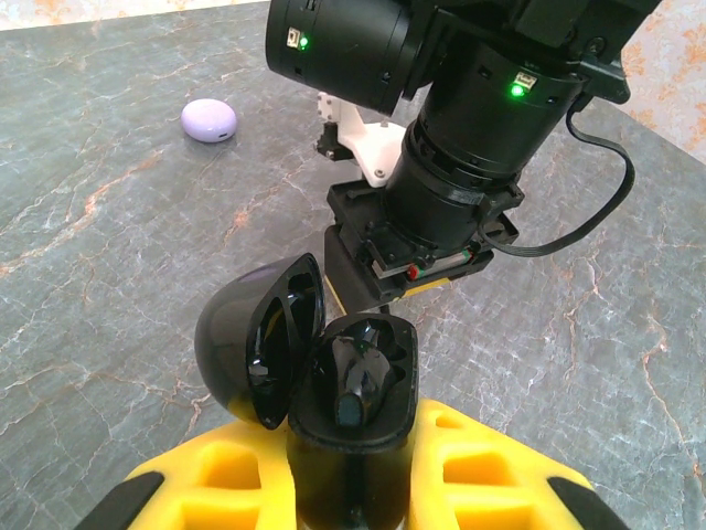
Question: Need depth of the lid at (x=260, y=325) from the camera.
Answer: Somewhere near 2.8 inches.

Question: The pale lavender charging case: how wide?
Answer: Probably around 1.9 inches.

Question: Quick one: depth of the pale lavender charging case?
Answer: I'd estimate 15.3 inches.

